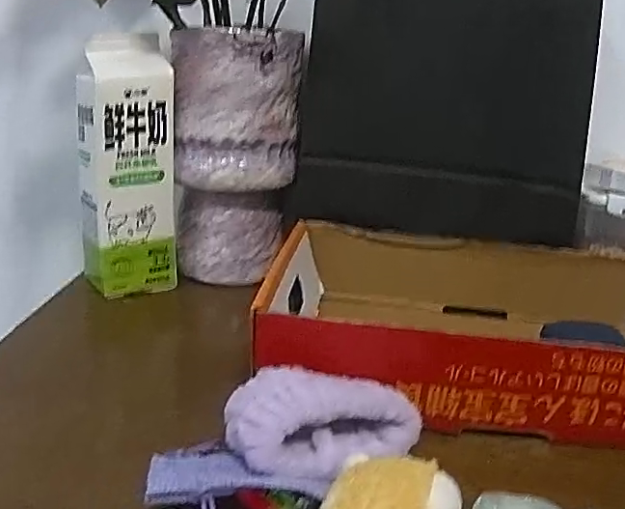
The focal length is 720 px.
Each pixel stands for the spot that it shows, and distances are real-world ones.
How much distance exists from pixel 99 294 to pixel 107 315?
0.050 metres

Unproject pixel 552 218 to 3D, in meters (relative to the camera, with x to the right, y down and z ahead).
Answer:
(0.216, -0.036, 0.628)

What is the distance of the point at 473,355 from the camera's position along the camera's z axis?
16.37 inches

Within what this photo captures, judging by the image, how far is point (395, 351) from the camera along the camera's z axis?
1.379 ft

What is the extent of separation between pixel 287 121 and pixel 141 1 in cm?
23.9

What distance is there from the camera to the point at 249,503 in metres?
0.299

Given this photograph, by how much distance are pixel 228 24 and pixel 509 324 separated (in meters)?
0.368

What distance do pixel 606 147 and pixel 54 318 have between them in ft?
1.879

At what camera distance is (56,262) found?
826mm

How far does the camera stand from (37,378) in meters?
0.483

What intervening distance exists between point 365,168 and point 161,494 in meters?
0.398

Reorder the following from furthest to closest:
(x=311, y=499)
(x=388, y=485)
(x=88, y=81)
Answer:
(x=88, y=81)
(x=311, y=499)
(x=388, y=485)

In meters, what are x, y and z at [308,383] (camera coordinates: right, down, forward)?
(-0.002, 0.069, 0.380)

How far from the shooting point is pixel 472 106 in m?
0.616

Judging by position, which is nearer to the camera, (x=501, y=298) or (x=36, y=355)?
(x=36, y=355)

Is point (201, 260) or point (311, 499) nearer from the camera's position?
point (311, 499)

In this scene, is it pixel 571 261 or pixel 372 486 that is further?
pixel 571 261

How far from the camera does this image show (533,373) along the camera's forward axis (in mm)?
415

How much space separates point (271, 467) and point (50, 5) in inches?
24.32

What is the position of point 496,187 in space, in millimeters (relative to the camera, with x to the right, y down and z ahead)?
(163, -62, 629)

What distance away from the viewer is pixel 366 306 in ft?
2.110

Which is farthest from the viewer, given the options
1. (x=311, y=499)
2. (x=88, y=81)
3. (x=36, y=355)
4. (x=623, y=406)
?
(x=88, y=81)

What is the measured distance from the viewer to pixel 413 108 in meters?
0.624
